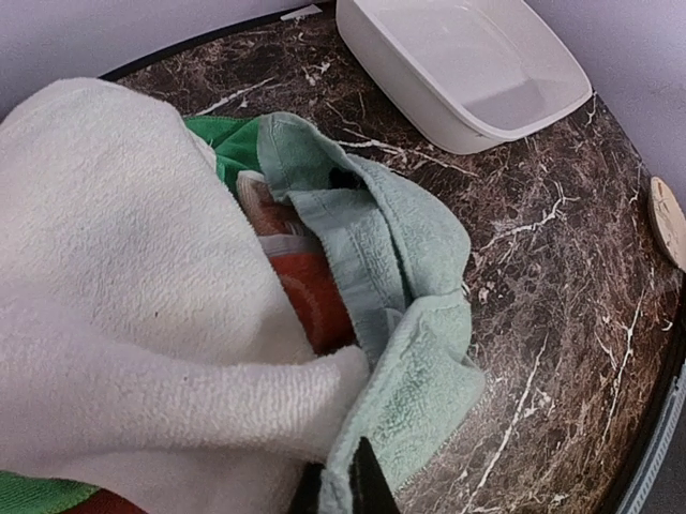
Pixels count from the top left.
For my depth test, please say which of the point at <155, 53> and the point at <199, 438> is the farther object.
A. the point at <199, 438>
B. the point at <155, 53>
B
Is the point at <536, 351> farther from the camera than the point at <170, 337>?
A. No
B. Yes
B
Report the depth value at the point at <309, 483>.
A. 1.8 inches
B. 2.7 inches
B
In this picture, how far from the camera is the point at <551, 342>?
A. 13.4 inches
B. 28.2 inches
A
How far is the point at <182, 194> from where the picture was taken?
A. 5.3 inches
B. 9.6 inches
A
